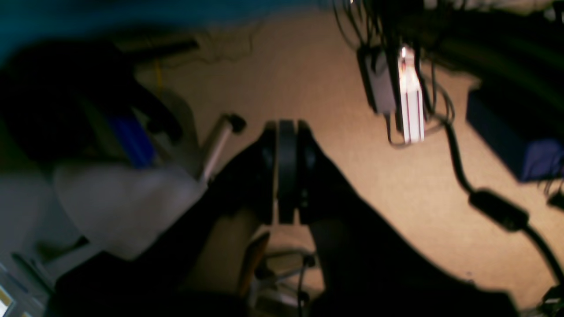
the spot at (285, 41) z-depth: 10.9 inches.
the spot at (299, 82) observed depth: 11.7 inches.
the spot at (241, 38) vs the spot at (365, 147) closest: The spot at (241, 38).
distance from camera to the spot at (481, 250): 15.2 inches.
